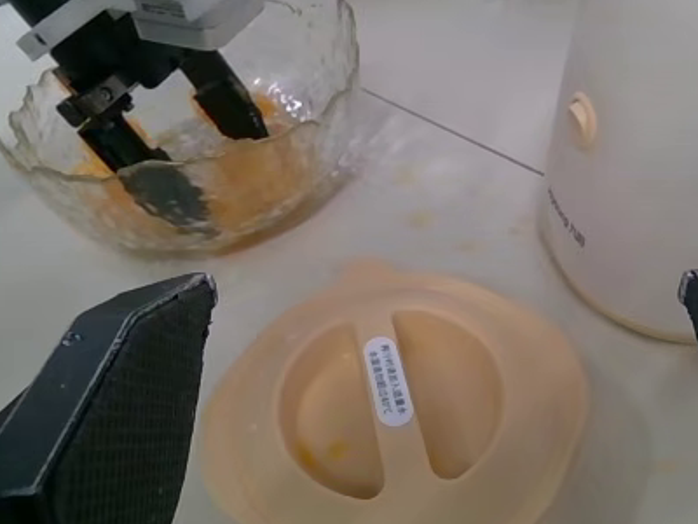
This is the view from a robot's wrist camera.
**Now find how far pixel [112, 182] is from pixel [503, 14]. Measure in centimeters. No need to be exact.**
34 cm

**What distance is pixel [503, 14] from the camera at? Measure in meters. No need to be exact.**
0.51 m

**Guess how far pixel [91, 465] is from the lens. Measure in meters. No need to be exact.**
0.06 m

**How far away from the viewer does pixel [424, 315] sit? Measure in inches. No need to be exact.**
11 in

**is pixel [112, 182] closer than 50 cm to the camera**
yes

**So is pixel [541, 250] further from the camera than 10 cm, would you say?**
yes

